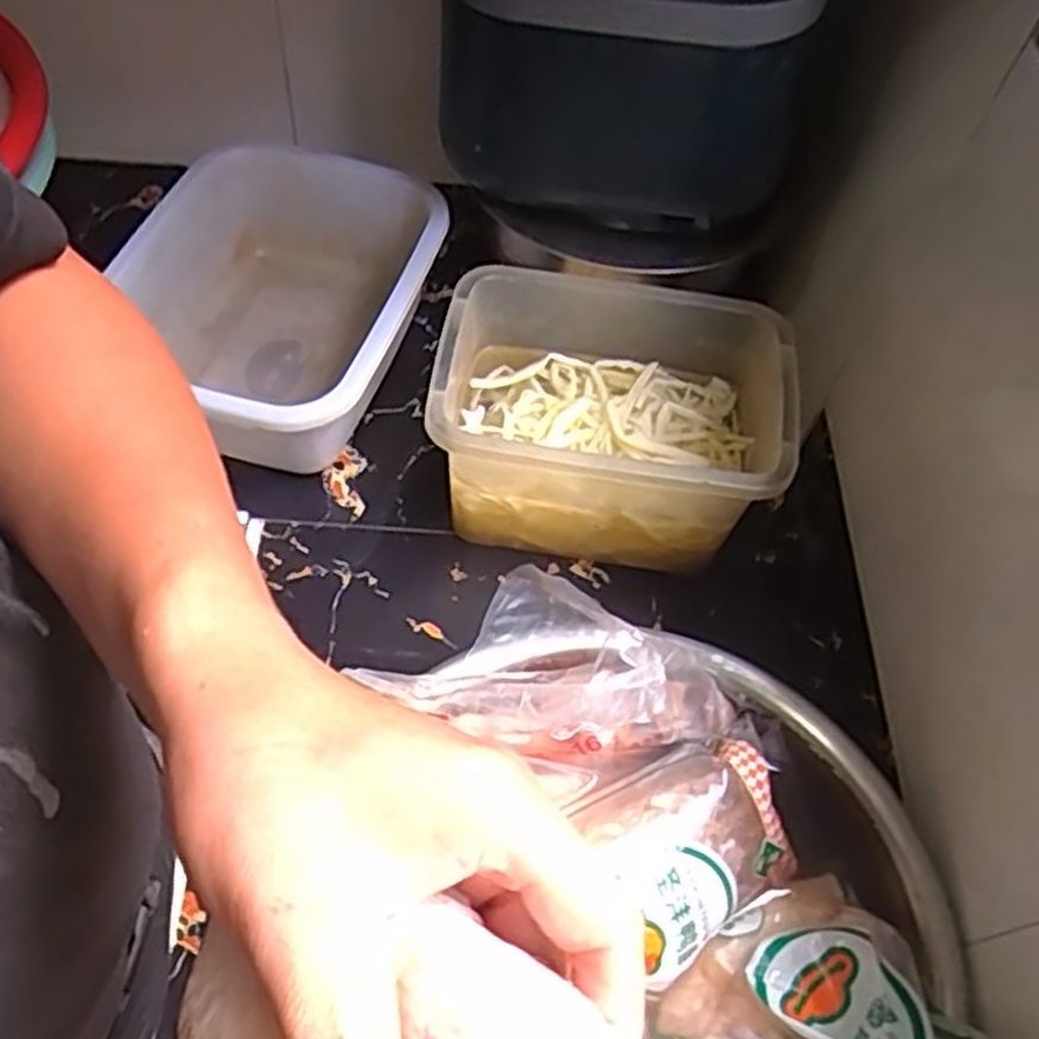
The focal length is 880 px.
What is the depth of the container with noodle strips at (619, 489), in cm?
66.4
